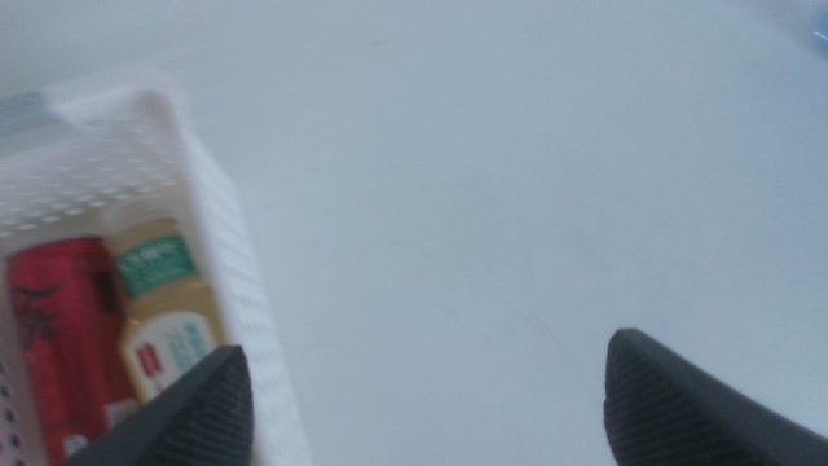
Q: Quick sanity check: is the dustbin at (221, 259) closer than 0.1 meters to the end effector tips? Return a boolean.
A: False
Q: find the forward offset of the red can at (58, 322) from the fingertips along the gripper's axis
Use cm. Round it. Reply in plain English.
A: The forward distance from the fingertips along the gripper's pointing direction to the red can at (58, 322) is 18 centimeters.
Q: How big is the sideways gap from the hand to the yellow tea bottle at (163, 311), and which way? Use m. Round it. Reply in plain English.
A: The off-center distance of the yellow tea bottle at (163, 311) from the gripper centerline is 0.14 meters left.
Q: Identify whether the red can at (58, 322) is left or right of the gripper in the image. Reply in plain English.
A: With the gripper as reference, the red can at (58, 322) sits to the left.
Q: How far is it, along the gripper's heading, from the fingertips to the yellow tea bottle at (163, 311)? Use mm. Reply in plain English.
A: Only counting the approach direction, the yellow tea bottle at (163, 311) is forward of the fingertip plane by 174 millimeters.
